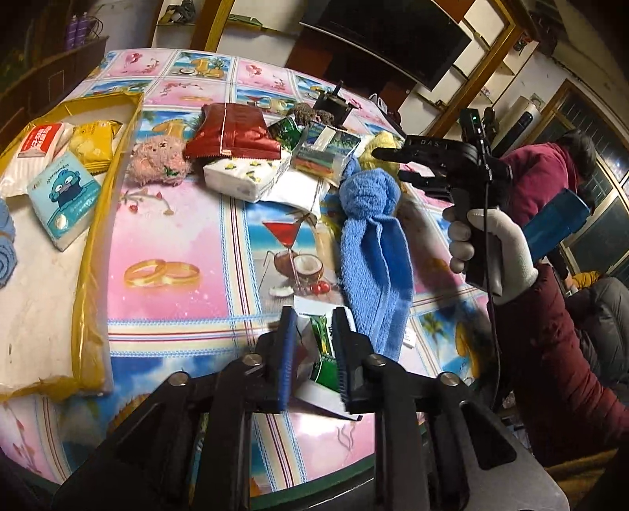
Input: depth from camera for the spot at pixel (413, 232)
A rough figure will do.
Output: 0.29 m.
Input: What distance is the tissue pack near (244, 177) from the camera at? A rough figure will do.
Output: 0.17 m.
Input: Say which is nearer to the lens: the spot at pixel (493, 296) or the spot at pixel (248, 112).
Output: The spot at pixel (493, 296).
Input: Camera-to-red packet near (232, 134) range? A rough figure will do.
Output: 0.18 m.
Input: What depth would a depth sensor at the camera report for the blue towel near (374, 252)? A rough figure will do.
Output: 0.21 m.
Input: Measure how far the red packet near (232, 134) and the tissue pack near (244, 177) are from each other. A rough figure will do.
Output: 0.05 m.
